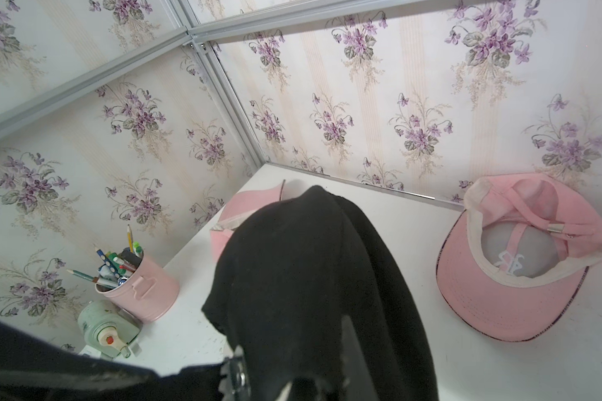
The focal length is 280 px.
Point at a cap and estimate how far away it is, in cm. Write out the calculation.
Location: (528, 237)
Endpoints: (460, 316), (569, 187)
Size in the image = sqrt((569 - 460)^2 + (316 - 187)^2) = 169 px
Actual size: about 26.5 cm
Depth = focal length * actual size / size in the image = 280 * 26.5 / 169 = 43.9 cm
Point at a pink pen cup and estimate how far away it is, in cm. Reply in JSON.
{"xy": [147, 294], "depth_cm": 54.1}
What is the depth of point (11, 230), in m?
0.517
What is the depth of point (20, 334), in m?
0.110
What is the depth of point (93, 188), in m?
0.605
